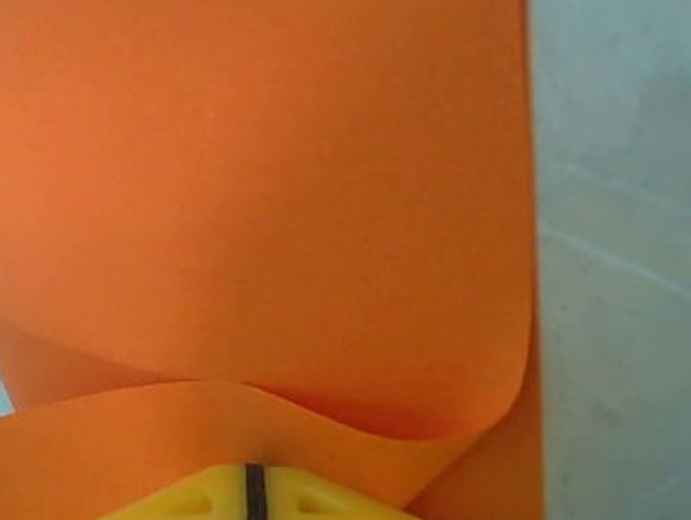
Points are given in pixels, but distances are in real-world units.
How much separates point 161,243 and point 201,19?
29 millimetres

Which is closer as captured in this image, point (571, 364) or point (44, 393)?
point (571, 364)

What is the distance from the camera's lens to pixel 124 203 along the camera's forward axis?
86 millimetres

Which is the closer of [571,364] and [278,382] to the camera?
[571,364]

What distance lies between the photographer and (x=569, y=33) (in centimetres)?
5.3

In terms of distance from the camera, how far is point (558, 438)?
2.65 inches

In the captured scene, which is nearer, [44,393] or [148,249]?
[148,249]

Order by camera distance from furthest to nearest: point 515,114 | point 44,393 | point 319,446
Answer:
point 44,393 → point 319,446 → point 515,114

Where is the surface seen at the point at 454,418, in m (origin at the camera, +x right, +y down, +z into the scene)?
(0.010, 0.015, 0.072)

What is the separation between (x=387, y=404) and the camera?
0.251 ft

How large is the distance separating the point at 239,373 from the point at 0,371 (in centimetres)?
6.3

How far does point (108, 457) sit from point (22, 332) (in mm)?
27

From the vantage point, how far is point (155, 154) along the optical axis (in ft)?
0.262

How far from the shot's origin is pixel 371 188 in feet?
0.218

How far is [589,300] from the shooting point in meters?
0.060

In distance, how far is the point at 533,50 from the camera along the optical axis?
5.4 cm

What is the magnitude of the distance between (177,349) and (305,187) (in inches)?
1.35

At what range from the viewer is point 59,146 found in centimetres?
8.9

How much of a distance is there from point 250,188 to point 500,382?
0.101ft

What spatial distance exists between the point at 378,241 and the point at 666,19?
0.030 m

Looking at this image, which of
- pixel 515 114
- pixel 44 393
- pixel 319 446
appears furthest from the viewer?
pixel 44 393

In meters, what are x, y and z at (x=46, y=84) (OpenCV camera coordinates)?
(-0.037, -0.022, 0.085)

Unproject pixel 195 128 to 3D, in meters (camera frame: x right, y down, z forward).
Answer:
(-0.016, -0.014, 0.075)
